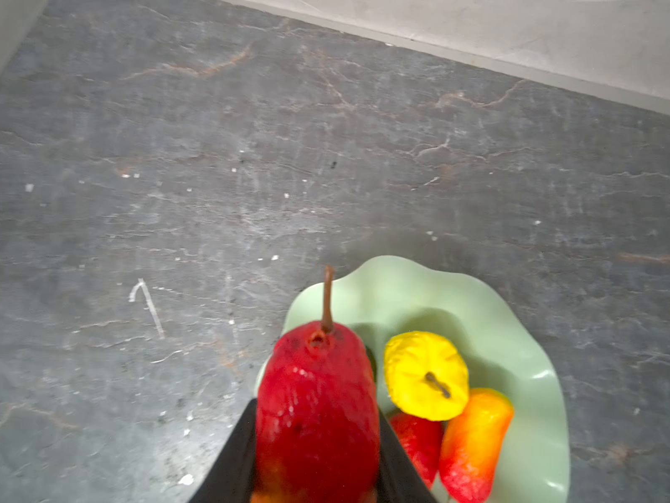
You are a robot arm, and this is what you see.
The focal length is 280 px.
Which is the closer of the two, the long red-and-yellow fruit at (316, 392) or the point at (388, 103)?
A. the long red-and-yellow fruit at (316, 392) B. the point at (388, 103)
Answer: A. the long red-and-yellow fruit at (316, 392)
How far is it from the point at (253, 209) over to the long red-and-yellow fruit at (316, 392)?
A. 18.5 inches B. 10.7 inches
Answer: B. 10.7 inches
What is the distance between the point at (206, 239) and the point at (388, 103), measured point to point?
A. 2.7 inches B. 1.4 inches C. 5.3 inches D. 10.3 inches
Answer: D. 10.3 inches
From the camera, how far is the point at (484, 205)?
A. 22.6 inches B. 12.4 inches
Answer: B. 12.4 inches
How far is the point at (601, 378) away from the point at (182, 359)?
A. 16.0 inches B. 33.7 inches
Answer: A. 16.0 inches
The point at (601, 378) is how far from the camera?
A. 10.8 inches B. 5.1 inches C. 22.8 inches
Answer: A. 10.8 inches
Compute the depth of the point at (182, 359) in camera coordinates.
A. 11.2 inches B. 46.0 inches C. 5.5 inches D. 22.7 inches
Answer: A. 11.2 inches
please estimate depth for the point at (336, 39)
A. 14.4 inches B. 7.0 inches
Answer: A. 14.4 inches
